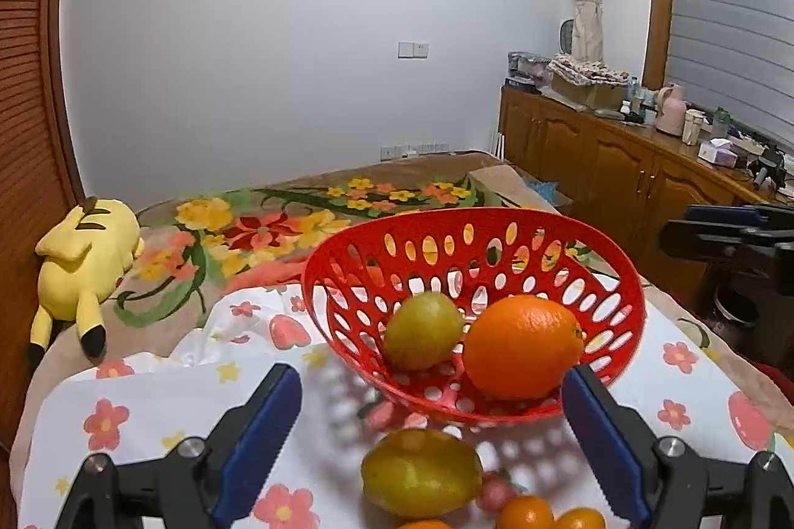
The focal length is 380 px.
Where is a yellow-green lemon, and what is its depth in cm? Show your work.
Location: (423, 330)
Edges: (423, 292), (423, 371)
Apparent size = 371 - 292 = 79 px
Real size: about 6.4 cm
Depth = focal length * real size / apparent size = 380 * 6.4 / 79 = 30.8 cm
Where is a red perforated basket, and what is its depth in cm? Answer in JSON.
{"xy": [622, 281], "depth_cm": 27.5}
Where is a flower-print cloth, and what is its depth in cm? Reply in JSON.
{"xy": [147, 411], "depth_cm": 23.6}
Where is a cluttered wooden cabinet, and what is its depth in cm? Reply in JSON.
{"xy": [622, 152], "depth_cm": 144.5}
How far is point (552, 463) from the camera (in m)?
0.241
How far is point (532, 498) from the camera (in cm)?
19.4
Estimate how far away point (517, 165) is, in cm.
221.3
